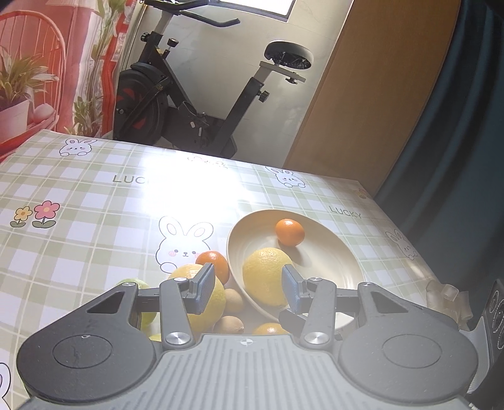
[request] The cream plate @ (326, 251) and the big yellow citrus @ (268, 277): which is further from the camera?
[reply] The cream plate.
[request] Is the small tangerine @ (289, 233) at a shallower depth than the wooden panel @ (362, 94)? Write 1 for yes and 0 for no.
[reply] 1
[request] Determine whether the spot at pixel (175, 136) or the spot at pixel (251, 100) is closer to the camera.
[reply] The spot at pixel (251, 100).
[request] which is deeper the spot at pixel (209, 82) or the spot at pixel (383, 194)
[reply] The spot at pixel (209, 82).
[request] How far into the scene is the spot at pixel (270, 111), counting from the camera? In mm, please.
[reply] 1255 mm.
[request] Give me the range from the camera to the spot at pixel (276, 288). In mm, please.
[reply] 214 mm.
